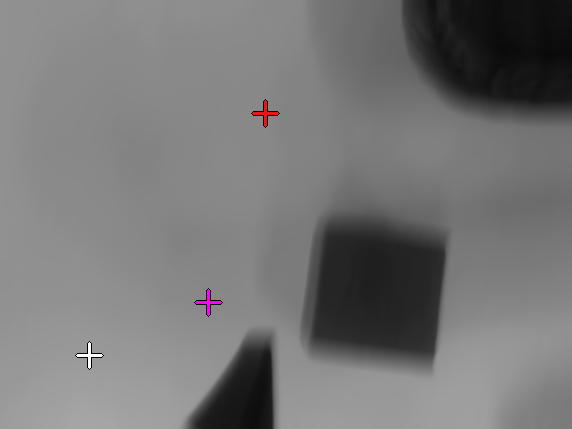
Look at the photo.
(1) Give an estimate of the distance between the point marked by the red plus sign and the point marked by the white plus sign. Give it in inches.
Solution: 5.4 inches
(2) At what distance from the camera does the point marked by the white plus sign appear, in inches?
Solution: 9.8 inches
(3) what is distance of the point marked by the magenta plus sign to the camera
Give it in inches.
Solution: 10.0 inches
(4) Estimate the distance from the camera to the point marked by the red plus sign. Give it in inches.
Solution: 10.3 inches
